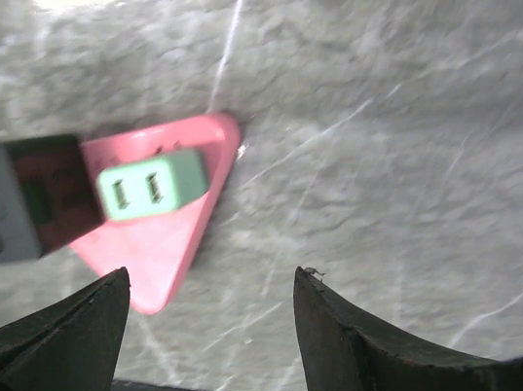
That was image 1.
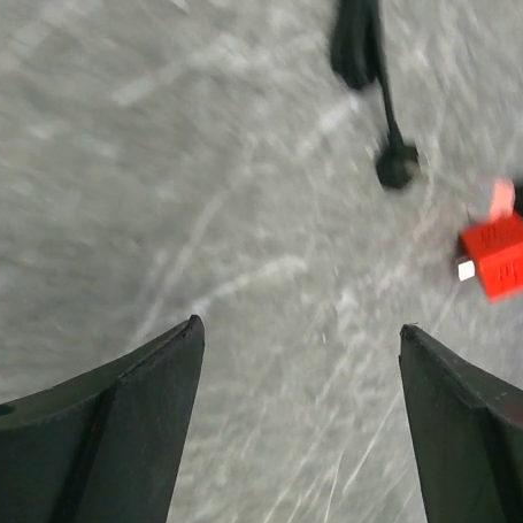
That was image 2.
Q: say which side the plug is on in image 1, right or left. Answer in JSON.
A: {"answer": "left"}
